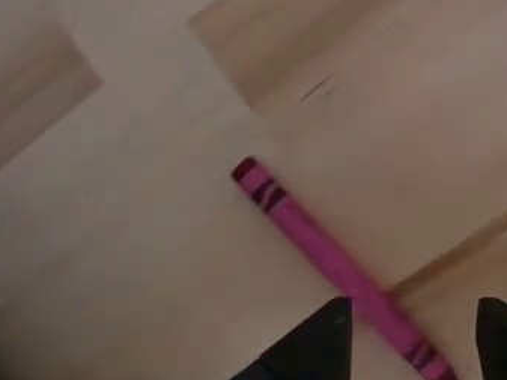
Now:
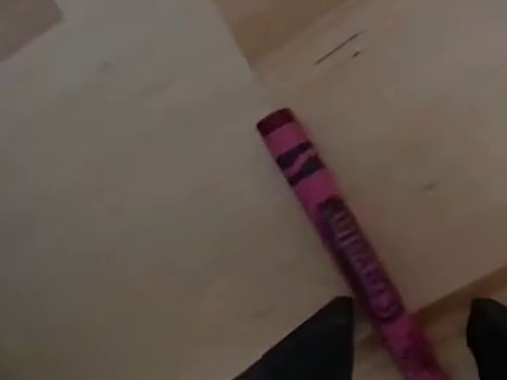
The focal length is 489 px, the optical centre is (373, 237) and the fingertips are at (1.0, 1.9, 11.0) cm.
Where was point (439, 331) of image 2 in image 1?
[411, 301]
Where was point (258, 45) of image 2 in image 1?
[255, 93]
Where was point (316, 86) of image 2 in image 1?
[302, 118]
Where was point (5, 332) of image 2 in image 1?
[69, 334]
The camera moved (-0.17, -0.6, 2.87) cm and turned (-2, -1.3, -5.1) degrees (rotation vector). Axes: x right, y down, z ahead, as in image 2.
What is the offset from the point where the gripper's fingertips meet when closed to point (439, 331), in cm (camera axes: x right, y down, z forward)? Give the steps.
Same point in image 1: (411, 301)
Lens distortion: small
Without the rotation = (411, 301) rotated by (2, 1.3, 5.1) degrees = (417, 287)
Disparity in y = 287 − 331 = -44 px
Pixels from centre = 287 − 237 = 50 px
Depth = (focal length × move down − pixels from centre × move ahead) / disparity = (489 × (-0.6) − 50 × 2.87) / (-44) = (-293.4 − 143.5) / (-44) = -436.9 / (-44) = 9.9 cm
Right of the camera = (x − centre x) × depth / focal length = (439 − 373) × 9.9 / 489 = 1.3 cm
Down from the camera = (y − centre y) × depth / focal length = (331 − 237) × 9.9 / 489 = 1.9 cm
Offset = (right, down, depth) − fingertips = (1.3, 1.9, 9.9) − (1.0, 1.9, 11.0) = (0.3, 0.0, -1.1) cm
Between the fingers? yes
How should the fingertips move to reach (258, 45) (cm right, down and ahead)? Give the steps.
Same point in image 1: (255, 93)
Lens distortion: small
Without the rotation = (255, 93) rotated by (2, 1.3, 5.1) degrees = (279, 65)
Disparity in x = 279 − 258 = 21 px
Pixels from centre = 279 − 373 = -94 px
Depth = (focal length × move right − pixels from centre × move ahead) / disparity = (489 × (-0.17) − (-94) × 2.87) / 21 = (-83.13 − (-269.78)) / 21 = 186.65 / 21 = 8.9 cm
Right of the camera = (x − centre x) × depth / focal length = (258 − 373) × 8.9 / 489 = -2.1 cm
Down from the camera = (y − centre y) × depth / focal length = (45 − 237) × 8.9 / 489 = -3.5 cm
Offset = (right, down, depth) − fingertips = (-2.1, -3.5, 8.9) − (1.0, 1.9, 11.0) = (-3.1, -5.4, -2.1) cm
Between the fingers? no
